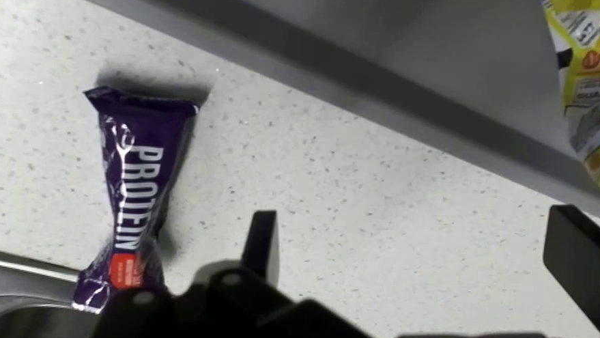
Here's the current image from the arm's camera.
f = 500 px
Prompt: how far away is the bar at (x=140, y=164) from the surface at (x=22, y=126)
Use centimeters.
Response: 6.4

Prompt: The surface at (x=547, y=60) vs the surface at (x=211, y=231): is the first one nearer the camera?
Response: Yes

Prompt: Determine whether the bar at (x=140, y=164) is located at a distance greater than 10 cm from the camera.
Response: Yes

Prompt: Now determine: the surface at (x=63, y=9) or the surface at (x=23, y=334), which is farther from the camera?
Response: surface at (x=23, y=334)

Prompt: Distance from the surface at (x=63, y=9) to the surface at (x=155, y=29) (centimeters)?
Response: 3.6

